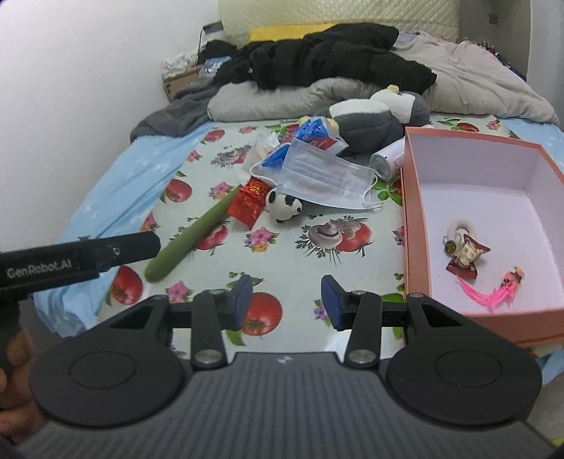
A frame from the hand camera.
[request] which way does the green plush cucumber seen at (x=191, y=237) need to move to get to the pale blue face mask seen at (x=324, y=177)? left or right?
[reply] Right
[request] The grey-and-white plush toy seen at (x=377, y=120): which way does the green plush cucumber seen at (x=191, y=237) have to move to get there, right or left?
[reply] Right
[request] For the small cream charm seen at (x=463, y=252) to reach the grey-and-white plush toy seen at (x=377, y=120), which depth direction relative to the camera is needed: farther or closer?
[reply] Farther
